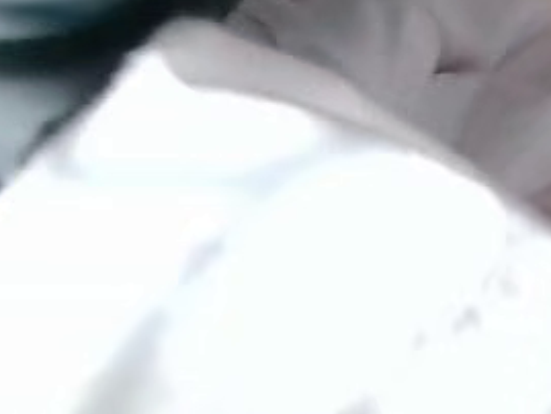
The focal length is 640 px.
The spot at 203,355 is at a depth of 0.073 m.
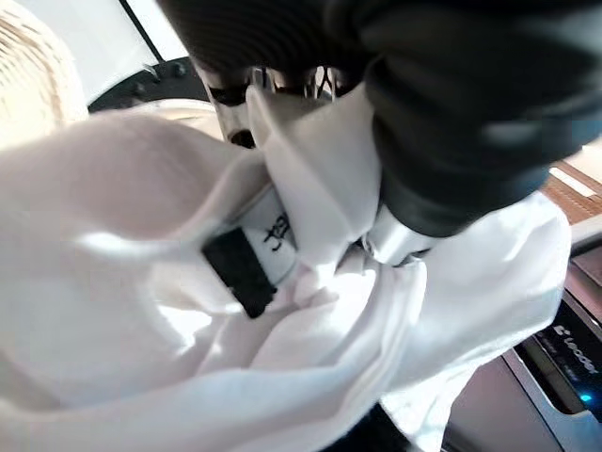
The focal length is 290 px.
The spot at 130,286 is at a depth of 0.089 m.
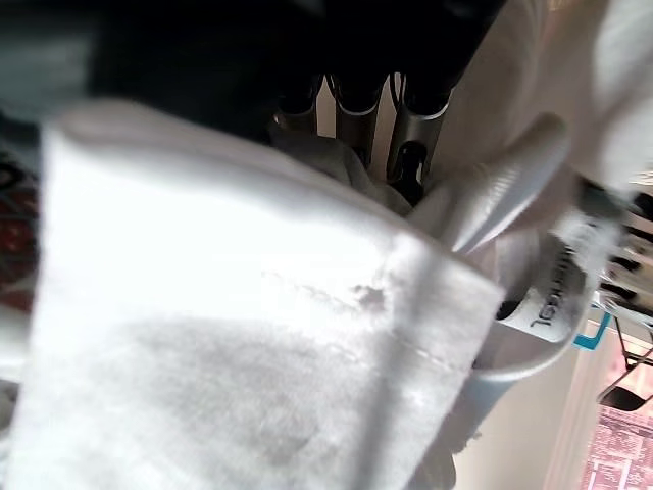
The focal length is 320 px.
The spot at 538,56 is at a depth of 0.135 m.
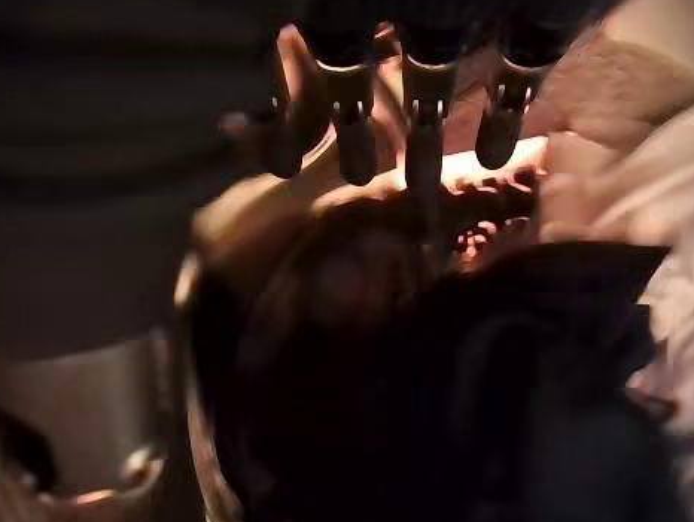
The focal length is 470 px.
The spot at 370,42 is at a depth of 0.115 m.
